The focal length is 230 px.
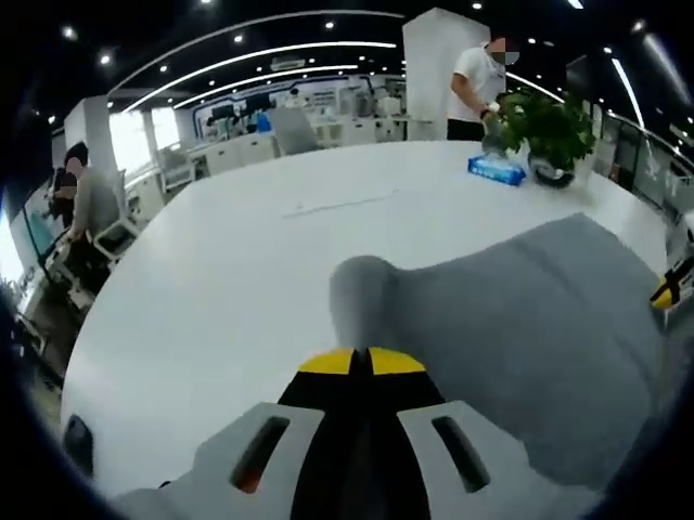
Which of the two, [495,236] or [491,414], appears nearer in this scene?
[491,414]

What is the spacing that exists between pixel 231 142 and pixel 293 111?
1.18 metres

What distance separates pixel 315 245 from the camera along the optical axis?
339 millimetres

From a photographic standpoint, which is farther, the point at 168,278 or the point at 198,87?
the point at 198,87

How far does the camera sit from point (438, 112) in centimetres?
263.8

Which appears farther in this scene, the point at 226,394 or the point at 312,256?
the point at 312,256

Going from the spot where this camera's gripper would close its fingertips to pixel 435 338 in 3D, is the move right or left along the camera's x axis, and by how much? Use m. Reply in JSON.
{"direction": "right", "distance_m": 0.075}

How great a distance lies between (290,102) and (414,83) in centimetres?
300.3

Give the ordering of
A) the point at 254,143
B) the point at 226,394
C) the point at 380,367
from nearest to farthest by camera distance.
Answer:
1. the point at 380,367
2. the point at 226,394
3. the point at 254,143

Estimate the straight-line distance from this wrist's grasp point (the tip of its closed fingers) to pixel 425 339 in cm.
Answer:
9.6

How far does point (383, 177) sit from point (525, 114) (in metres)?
0.51

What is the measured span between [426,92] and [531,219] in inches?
132.58

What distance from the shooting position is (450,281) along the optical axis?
0.25 meters

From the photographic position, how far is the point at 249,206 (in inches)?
19.76

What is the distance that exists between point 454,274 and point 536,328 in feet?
0.40

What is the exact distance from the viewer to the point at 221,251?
0.34 metres

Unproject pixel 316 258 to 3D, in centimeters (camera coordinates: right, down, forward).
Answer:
(-5.4, 0.8, 31.0)

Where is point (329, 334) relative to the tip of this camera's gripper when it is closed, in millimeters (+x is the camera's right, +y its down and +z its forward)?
(-23, 27, 84)

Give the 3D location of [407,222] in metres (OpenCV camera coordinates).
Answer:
(0.086, -0.049, 0.378)

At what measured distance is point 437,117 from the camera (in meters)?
2.70

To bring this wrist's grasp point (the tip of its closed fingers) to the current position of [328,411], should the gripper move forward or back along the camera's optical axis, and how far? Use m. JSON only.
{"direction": "back", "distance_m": 0.063}

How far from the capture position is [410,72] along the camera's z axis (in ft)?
9.47

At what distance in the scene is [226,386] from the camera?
157 mm

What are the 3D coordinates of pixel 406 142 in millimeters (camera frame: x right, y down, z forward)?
(254, -555, 1054)

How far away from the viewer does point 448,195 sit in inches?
18.66

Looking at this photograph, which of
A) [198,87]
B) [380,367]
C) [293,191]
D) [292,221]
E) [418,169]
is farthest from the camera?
[198,87]

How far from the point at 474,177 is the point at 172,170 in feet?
9.53
